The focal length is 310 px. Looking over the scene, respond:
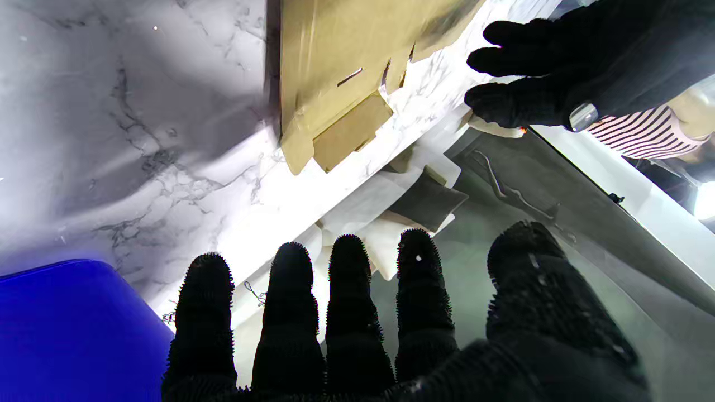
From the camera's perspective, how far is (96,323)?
0.14 metres

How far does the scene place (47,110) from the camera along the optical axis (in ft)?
0.32

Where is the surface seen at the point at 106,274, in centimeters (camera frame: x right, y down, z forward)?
(-13.2, 3.8, 16.3)

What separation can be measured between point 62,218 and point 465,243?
0.85m

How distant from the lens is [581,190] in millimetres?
1051

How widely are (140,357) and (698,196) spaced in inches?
112.93

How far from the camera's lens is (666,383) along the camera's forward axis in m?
0.82

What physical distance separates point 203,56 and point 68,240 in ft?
0.36

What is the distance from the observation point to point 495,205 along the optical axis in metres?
0.95

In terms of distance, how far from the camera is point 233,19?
12.3 cm

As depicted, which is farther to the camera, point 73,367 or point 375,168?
point 375,168

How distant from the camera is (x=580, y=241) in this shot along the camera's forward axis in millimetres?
951

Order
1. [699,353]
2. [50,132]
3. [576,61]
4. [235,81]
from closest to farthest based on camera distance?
1. [50,132]
2. [235,81]
3. [576,61]
4. [699,353]

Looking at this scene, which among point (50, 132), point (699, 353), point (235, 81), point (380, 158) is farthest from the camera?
point (699, 353)

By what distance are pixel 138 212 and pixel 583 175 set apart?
4.330 ft

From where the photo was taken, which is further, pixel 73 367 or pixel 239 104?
pixel 239 104

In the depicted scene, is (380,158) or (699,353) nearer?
(380,158)

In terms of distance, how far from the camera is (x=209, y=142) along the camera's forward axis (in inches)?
6.58

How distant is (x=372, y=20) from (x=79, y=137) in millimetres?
169

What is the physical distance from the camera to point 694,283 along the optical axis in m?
0.96

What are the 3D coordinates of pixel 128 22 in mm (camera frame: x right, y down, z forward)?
(-71, -58, 97)

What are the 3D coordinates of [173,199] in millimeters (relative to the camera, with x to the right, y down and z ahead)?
(-105, -3, 180)

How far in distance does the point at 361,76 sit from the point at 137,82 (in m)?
0.16
